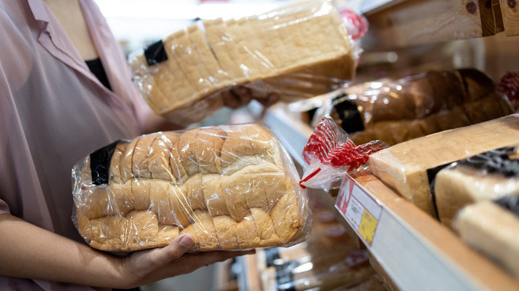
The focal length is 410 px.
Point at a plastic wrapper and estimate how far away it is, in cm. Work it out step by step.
Location: (191, 191)
Opposite edges: (74, 193), (305, 191)
Apparent size = sqrt((305 - 74)^2 + (193 - 191)^2) = 231 px
Actual size: about 25.0 cm
Depth = focal length * actual size / apparent size = 410 * 25.0 / 231 = 44.4 cm
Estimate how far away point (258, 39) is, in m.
0.589
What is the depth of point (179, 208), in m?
0.437
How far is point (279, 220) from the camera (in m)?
0.420
